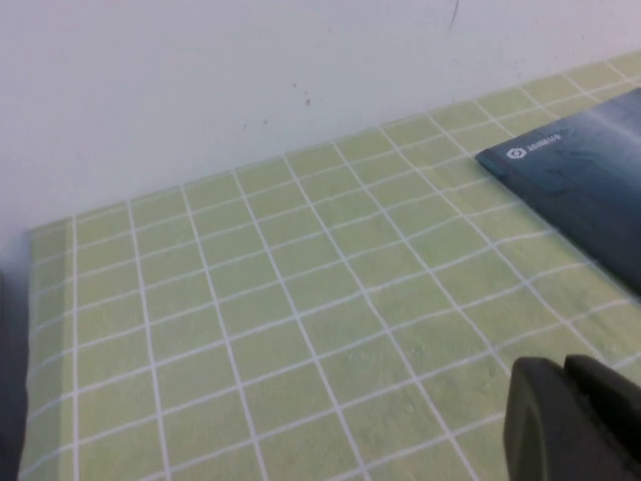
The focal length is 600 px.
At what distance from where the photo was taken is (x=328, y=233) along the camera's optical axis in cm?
48.6

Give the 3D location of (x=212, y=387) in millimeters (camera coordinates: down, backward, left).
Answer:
(85, -374, 64)

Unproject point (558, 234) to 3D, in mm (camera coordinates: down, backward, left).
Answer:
(-10, -453, -179)

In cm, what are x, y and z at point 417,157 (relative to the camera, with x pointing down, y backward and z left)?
(-8.5, -56.2, -9.3)

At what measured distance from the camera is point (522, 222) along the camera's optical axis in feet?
1.528

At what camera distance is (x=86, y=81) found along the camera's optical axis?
0.478 metres

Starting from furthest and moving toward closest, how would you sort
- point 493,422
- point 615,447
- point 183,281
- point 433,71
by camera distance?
point 433,71, point 183,281, point 493,422, point 615,447

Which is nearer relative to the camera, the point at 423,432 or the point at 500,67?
the point at 423,432

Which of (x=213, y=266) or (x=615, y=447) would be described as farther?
(x=213, y=266)

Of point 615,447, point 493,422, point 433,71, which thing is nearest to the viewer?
point 615,447

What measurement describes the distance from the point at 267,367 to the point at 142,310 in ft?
0.382

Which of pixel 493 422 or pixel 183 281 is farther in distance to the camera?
pixel 183 281

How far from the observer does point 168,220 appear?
528mm

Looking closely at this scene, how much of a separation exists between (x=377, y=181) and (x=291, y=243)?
0.351 ft

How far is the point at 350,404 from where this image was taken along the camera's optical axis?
1.149 feet

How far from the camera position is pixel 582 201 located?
1.552ft

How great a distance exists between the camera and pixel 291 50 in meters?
0.528

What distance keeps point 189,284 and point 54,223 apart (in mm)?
171

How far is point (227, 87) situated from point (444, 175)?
0.204m

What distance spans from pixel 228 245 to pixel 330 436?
0.669 feet

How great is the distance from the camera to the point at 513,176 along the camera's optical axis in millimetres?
506

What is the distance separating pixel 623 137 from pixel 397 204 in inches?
8.50

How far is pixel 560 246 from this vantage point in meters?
0.441
